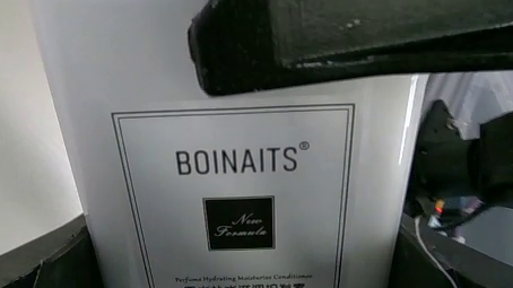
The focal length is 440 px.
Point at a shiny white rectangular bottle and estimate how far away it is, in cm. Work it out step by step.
Position in the image: (244, 212)
Endpoints: (73, 171), (425, 79)
Span in the image = sqrt((425 - 73)^2 + (171 - 79)^2) = 364 px
True span: about 7.2 cm
Distance from the camera = focal length * true span / span in the image = 440 * 7.2 / 364 = 8.7 cm
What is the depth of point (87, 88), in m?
0.082
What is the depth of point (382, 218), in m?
0.094
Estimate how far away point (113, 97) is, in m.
0.082
